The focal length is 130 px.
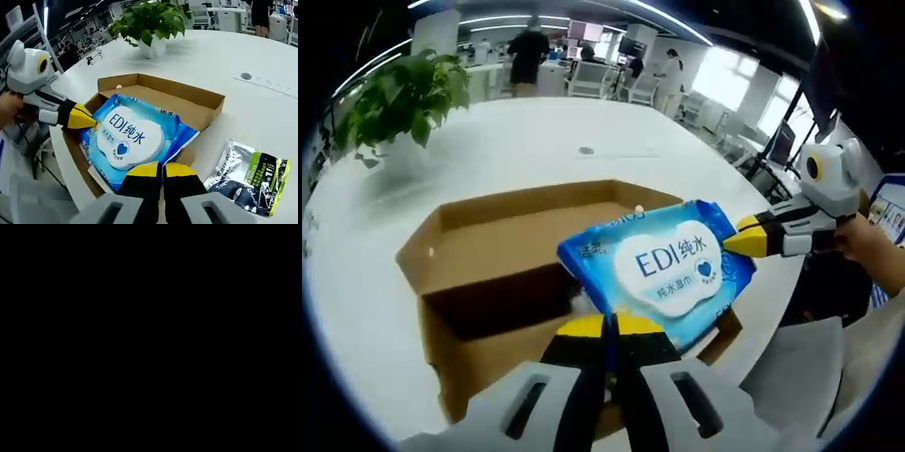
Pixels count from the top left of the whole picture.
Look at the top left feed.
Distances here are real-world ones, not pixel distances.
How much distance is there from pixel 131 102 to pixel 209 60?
0.429m

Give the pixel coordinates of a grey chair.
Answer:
[36, 206]

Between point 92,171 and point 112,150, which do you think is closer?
point 112,150

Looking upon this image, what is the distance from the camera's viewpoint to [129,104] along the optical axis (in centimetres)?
19.2

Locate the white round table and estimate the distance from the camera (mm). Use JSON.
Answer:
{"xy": [273, 120], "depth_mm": 205}

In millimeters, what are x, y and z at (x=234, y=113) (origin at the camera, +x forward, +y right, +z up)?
(268, 203, -6)

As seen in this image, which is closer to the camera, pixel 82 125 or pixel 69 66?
pixel 82 125

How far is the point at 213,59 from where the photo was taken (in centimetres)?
46.1

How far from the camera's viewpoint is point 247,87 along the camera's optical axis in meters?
0.305

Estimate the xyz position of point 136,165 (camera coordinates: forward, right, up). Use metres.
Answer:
(0.129, -0.014, -0.056)

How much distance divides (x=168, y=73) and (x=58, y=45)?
6.621 metres

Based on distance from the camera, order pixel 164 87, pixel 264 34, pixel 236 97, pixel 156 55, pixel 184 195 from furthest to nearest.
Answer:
1. pixel 264 34
2. pixel 156 55
3. pixel 164 87
4. pixel 236 97
5. pixel 184 195

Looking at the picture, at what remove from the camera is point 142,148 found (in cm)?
13.5

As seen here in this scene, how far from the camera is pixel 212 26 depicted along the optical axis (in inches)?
92.50

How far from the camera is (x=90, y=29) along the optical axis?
16.303 ft

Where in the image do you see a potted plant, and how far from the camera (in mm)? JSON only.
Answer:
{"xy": [148, 22], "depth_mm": 470}

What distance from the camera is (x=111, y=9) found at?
15.775 ft

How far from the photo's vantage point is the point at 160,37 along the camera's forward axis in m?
0.494

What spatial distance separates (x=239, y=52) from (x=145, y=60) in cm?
47.1

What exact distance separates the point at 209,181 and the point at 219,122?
0.137 metres

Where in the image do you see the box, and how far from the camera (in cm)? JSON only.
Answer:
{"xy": [173, 94], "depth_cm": 35.6}
